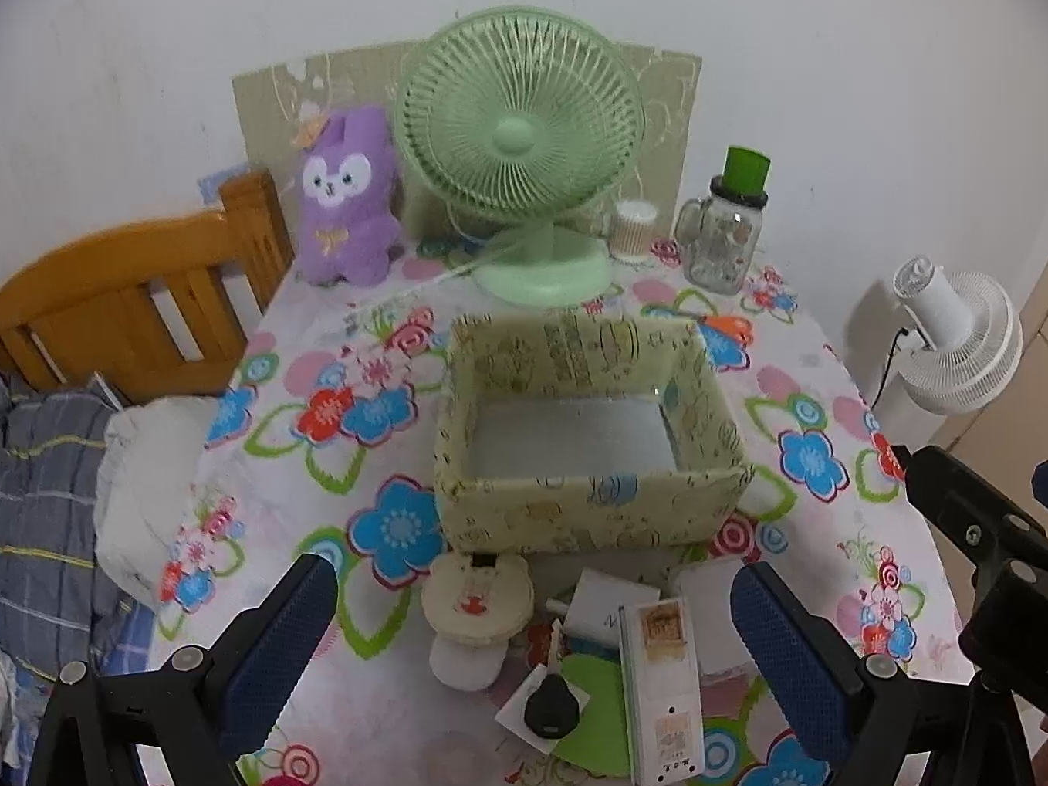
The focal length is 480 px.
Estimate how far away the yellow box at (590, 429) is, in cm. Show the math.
Physical size ~ 17.8 cm
Endpoints: (586, 314), (596, 548)
Apparent size = sqrt((596 - 586)**2 + (548 - 314)**2) = 234 px
Depth = focal length * physical size / apparent size = 480 * 17.8 / 234 = 36.5 cm
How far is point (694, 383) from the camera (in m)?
0.35
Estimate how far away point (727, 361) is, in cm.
48.4
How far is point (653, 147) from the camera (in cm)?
54.9
